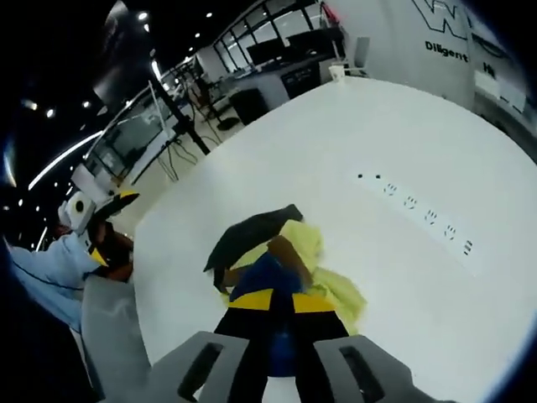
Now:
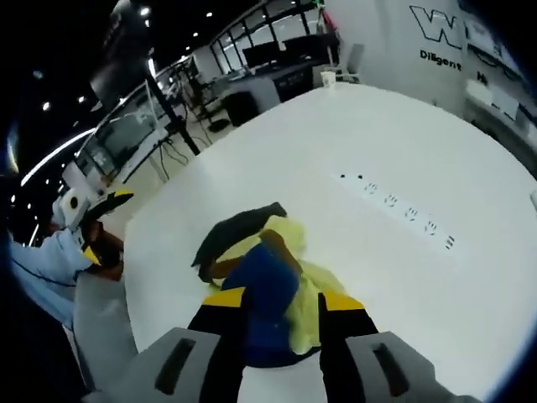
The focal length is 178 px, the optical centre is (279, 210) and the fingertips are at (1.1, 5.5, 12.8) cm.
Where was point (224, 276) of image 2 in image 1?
[233, 284]
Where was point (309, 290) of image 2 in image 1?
[327, 300]
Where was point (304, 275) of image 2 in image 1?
[322, 284]
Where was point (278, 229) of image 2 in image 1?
[293, 234]
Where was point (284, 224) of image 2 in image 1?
[300, 229]
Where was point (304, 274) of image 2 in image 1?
[321, 282]
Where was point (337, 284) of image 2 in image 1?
[357, 294]
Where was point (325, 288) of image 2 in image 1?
[344, 298]
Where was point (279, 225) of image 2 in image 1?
[295, 229]
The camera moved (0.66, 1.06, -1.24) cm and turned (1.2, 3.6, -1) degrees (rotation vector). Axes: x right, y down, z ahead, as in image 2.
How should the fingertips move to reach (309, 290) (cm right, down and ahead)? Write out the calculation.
In image 1: (327, 300)
Lens distortion: too large to triangulate
Depth by eye ≈ 20.5 cm
Right of the camera ≈ 3.8 cm
Down from the camera ≈ 10.1 cm
From the fingertips = (right, down, depth) - fingertips = (3.8, 10.1, 20.5) - (1.1, 5.5, 12.8) = (2.7, 4.6, 7.7) cm
Is that point where the fingertips would close? no
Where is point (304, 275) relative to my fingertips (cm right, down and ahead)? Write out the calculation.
In image 1: (322, 284)
Lens distortion: too large to triangulate
Depth by eye ≈ 21.5 cm
Right of the camera ≈ 3.2 cm
Down from the camera ≈ 8.4 cm
From the fingertips = (right, down, depth) - fingertips = (3.2, 8.4, 21.5) - (1.1, 5.5, 12.8) = (2.1, 2.9, 8.7) cm
Is that point where the fingertips would close? no
